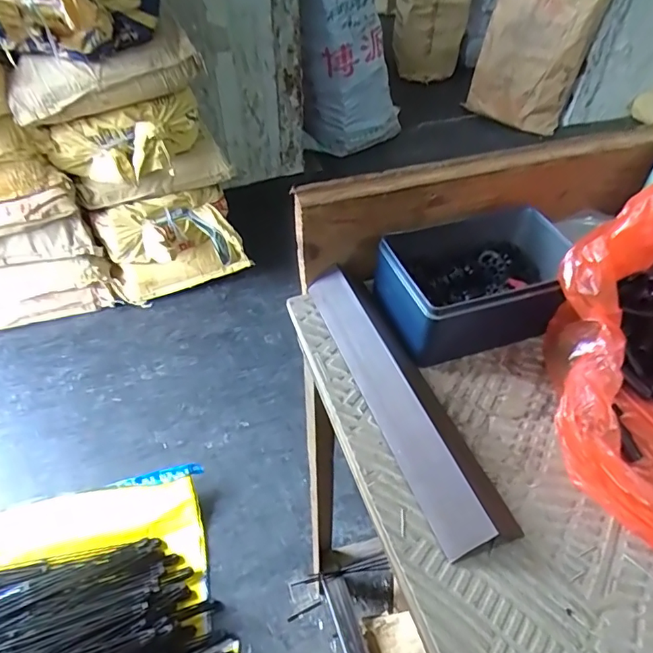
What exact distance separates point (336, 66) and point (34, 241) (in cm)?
130.9

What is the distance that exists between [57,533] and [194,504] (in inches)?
11.33

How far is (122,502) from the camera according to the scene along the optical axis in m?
1.096

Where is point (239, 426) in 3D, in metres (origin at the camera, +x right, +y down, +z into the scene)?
(-0.222, 0.256, 1.293)

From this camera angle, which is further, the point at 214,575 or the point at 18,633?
the point at 214,575

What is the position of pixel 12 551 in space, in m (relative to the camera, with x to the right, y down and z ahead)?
(-0.654, 0.468, 1.051)

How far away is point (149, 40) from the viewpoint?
112.0 centimetres

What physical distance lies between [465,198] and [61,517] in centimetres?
108.8

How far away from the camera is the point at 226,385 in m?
1.385

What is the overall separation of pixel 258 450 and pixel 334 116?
1.525 m

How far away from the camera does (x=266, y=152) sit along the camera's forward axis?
2.055 m

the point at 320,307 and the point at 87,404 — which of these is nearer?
the point at 320,307

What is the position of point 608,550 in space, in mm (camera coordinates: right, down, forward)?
(165, 131, 295)

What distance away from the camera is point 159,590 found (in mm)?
941

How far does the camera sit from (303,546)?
3.531 feet

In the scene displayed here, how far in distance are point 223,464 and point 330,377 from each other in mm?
933

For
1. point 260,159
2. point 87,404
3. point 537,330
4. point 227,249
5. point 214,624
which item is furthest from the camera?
point 260,159

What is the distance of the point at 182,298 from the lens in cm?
160.9

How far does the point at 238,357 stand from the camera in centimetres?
146.4

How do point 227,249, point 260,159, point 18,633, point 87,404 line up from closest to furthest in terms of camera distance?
point 18,633 < point 87,404 < point 227,249 < point 260,159

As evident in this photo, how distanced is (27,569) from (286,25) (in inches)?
66.66

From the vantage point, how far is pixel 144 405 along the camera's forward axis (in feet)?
4.320

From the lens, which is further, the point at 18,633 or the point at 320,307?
the point at 18,633
